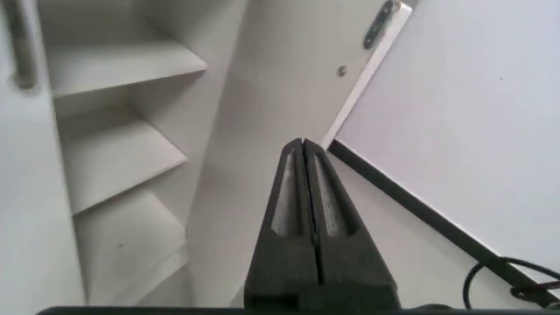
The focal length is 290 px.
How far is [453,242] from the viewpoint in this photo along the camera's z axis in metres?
0.872

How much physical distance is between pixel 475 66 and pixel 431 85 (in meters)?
0.104

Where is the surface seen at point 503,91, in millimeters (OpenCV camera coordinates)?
(528, -164, 666)

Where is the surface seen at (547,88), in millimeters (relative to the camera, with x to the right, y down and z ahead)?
(581, -156, 613)

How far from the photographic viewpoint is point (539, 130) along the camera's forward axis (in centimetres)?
64.5

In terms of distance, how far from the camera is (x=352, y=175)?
98.8 centimetres

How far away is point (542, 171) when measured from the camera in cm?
67.2

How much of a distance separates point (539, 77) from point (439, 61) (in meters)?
0.207

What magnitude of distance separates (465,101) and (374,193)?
0.394 metres

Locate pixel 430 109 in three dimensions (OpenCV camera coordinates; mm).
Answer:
(416, -141, 785)

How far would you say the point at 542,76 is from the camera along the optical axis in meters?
0.612

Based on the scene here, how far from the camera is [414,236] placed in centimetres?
91.8

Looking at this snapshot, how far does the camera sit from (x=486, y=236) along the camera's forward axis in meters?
0.815

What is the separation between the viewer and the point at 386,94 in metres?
0.844

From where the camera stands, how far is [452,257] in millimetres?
864

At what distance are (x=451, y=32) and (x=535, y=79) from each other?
0.207 m
